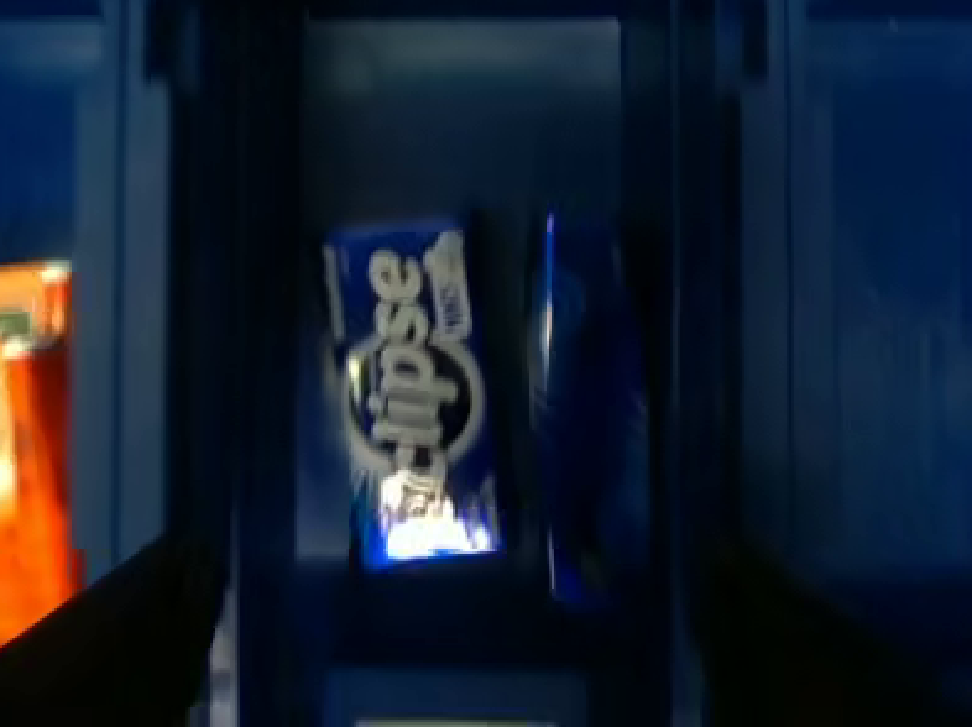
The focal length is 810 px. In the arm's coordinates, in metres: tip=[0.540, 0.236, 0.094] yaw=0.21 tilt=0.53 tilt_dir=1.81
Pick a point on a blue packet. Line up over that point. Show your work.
Blue packet: at (414, 414)
Spot straight below the gripper: (471, 443)
Gap right in the picture ≈ -0.013 m
Gap up in the picture ≈ 0.006 m
Picture right, in the arm's axes = (cos(yaw), sin(yaw)) = (cos(0.21), sin(0.21)) = (0.978, 0.208)
Picture up, in the arm's axes = (-sin(yaw), cos(yaw)) = (-0.208, 0.978)
Move = gap right · picture right + gap up · picture up = -0.013 · (0.978, 0.208) + 0.006 · (-0.208, 0.978) = (-0.014, 0.003) m
New position = tip + move = (0.540, 0.236) + (-0.014, 0.003) = (0.526, 0.239) m
Distance to move = √((-0.014)² + 0.003²) = 0.014 m
Lined up to begin with (within 0.02 m)? 0.014 < 0.02, so yes
